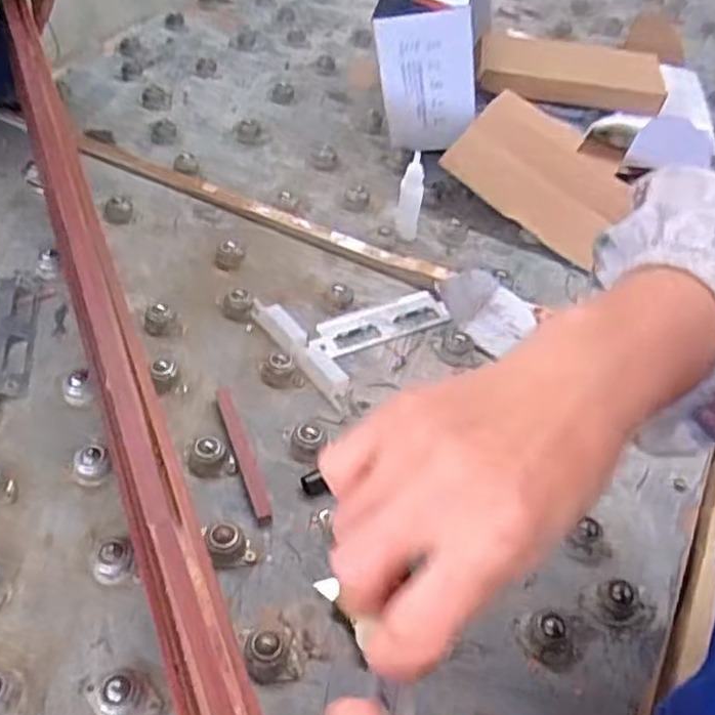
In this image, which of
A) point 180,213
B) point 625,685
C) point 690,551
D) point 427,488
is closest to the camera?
point 427,488

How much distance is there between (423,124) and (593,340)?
593 millimetres

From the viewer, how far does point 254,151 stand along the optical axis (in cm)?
79.1

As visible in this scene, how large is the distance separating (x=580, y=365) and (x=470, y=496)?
0.236 ft

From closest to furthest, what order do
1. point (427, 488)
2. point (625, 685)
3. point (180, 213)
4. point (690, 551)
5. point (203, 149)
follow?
1. point (427, 488)
2. point (625, 685)
3. point (690, 551)
4. point (180, 213)
5. point (203, 149)

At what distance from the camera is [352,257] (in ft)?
2.197

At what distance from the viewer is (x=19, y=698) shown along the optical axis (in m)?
0.367

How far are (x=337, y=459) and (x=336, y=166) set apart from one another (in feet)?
1.945

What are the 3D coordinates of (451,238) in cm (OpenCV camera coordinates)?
(9.3, -11.9, 70.2)

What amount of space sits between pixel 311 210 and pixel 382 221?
2.92 inches

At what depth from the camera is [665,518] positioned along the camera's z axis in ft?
1.667

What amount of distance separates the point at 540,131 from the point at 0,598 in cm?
66.5

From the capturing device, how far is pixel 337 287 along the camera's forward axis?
61.5 centimetres

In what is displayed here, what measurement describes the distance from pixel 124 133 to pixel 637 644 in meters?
0.733

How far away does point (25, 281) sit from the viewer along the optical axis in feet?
1.981

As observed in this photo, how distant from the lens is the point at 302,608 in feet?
1.397

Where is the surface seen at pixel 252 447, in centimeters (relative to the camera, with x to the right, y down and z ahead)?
(-7.9, 6.7, 50.1)

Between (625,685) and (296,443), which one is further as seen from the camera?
(296,443)

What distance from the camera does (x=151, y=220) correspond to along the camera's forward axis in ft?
2.258

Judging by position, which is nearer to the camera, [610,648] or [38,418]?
[610,648]

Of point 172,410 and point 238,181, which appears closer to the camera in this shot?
point 172,410

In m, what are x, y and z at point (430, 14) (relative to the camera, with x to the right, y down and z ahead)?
(0.069, -0.331, 0.690)

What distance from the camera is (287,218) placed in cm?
69.2
